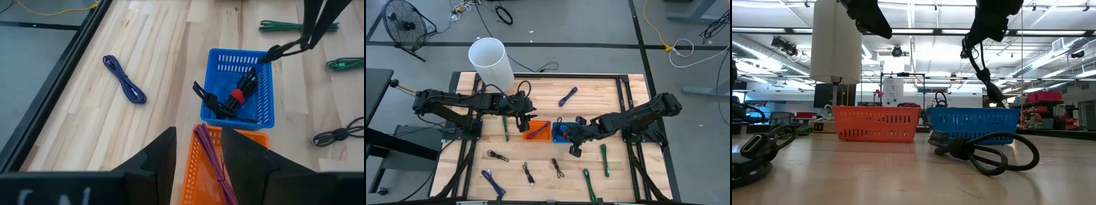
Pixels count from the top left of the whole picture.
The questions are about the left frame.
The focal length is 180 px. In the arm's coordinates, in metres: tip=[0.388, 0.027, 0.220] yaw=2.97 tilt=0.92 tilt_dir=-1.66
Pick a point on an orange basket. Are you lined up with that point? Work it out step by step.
Orange basket: at (200, 175)
Spot straight below the gripper: (203, 189)
Gap right in the picture ≈ -0.005 m
Gap up in the picture ≈ 0.022 m
Picture right, in the arm's axes = (cos(yaw), sin(yaw)) = (cos(2.97), sin(2.97)) = (-0.985, 0.171)
Picture up, in the arm's axes = (-sin(yaw), cos(yaw)) = (-0.171, -0.985)
Move = gap right × picture right + gap up × picture up = -0.005 × (-0.985, 0.171) + 0.022 × (-0.171, -0.985) = (0.001, -0.023) m
New position = tip + move = (0.388, 0.027) + (0.001, -0.023) = (0.389, 0.004) m
Distance to move = √(0.001² + (-0.023)²) = 0.023 m
Lined up (within 0.02 m)? 0.023 ≥ 0.02, so no
